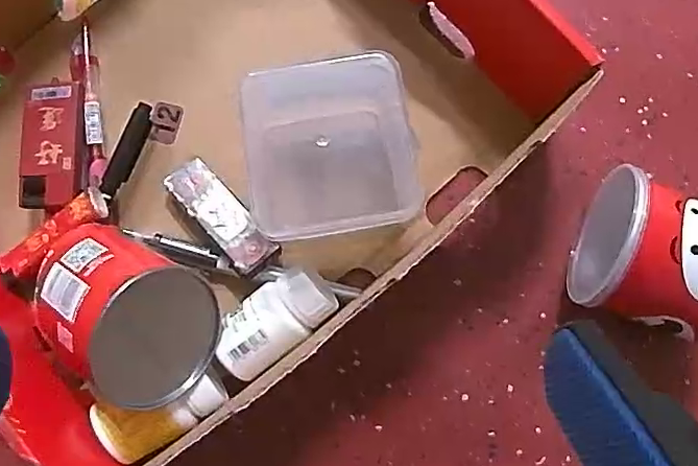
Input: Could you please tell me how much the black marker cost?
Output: Can't tell from the photo
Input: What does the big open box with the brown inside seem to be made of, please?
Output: It seems to be made of cardboard.
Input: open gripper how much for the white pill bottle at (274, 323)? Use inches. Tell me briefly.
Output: Just about 1.2 inches.
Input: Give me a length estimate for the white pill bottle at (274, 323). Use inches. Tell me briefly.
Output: Roughly 2.3 inches.
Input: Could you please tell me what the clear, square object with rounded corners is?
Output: A plastic container
